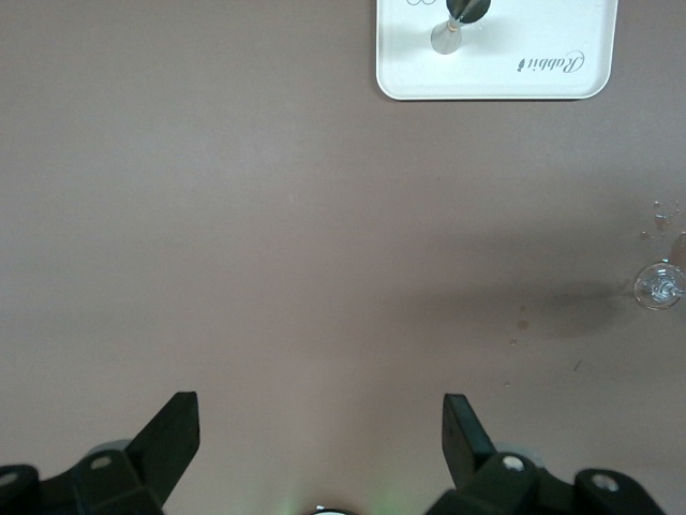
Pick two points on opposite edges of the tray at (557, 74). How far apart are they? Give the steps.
Actual size ~ 31.6 cm
Opposite edges: (375, 50), (613, 50)
Size in the image = 613 - 375 = 238 px
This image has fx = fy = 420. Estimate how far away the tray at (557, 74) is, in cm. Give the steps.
Distance = focal length * actual size / size in the image = 420 * 31.6 / 238 = 55.8 cm
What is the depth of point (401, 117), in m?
0.57
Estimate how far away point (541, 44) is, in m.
0.55
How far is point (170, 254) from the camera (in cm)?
61.7
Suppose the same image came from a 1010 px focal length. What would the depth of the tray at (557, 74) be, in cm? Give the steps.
Distance = focal length * actual size / size in the image = 1010 * 31.6 / 238 = 134.1 cm
